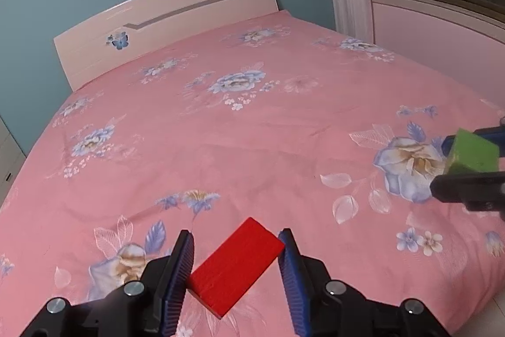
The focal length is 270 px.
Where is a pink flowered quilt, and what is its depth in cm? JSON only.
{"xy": [277, 118], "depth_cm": 71.3}
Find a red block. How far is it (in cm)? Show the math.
Position in the image: (228, 273)
Edge pixels: (217, 248), (253, 283)
Span in pixels = sqrt((253 - 217)**2 + (283 - 248)**2) = 50 px
Physical span ~ 1.9 cm
Distance from the camera = focal length * physical span / span in pixels = 270 * 1.9 / 50 = 10.3 cm
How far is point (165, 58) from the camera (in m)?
1.59
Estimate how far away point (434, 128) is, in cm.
52.1
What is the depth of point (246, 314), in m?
0.34
